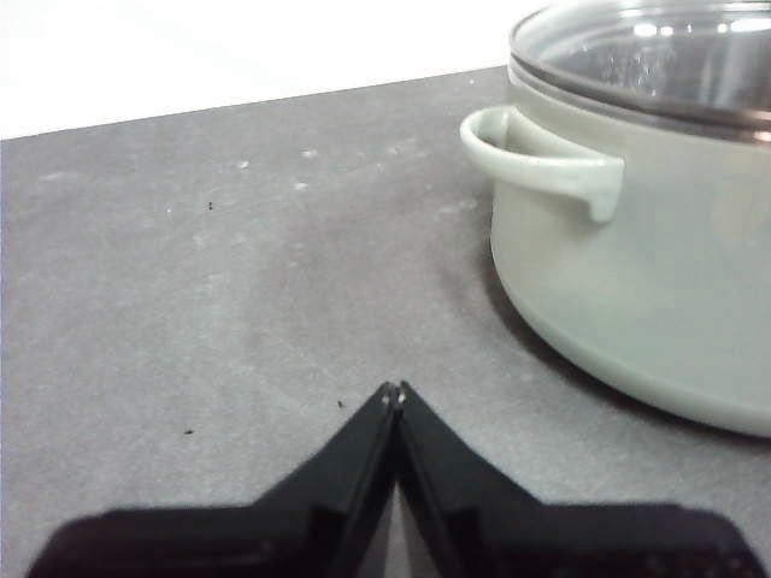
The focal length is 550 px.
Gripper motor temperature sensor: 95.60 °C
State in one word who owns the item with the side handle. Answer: Unknown
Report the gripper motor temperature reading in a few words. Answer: 95.60 °C
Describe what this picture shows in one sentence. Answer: A pale green pot with a clear lid sits on a grey surface at the right, with dark gripper fingers at the bottom of the view.
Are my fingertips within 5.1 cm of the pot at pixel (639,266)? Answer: No.
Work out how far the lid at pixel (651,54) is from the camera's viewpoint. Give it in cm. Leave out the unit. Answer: 32
